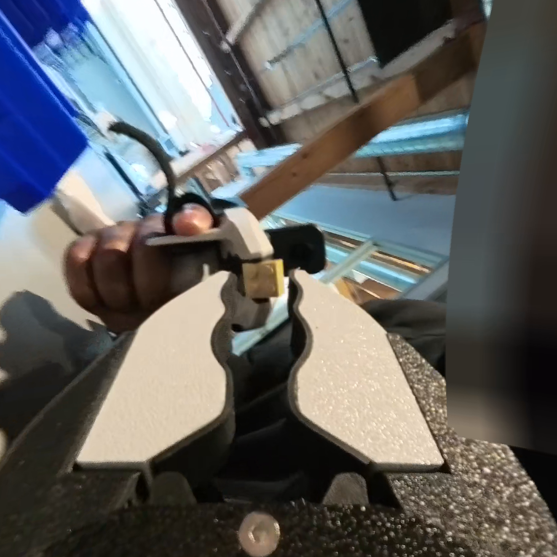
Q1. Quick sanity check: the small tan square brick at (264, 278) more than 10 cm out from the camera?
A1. Yes.

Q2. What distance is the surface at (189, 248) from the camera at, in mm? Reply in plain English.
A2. From where the picture was taken, the surface at (189, 248) is about 215 mm away.

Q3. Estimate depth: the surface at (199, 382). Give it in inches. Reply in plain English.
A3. In camera coordinates, the surface at (199, 382) has a depth of 3.0 in.

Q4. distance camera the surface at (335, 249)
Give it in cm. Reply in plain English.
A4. The surface at (335, 249) has a depth from the camera of 427.2 cm.

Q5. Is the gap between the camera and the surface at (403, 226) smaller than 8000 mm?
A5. Yes.

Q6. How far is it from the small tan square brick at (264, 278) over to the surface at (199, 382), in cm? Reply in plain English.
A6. Between the small tan square brick at (264, 278) and the surface at (199, 382), the distance is 7.9 cm.

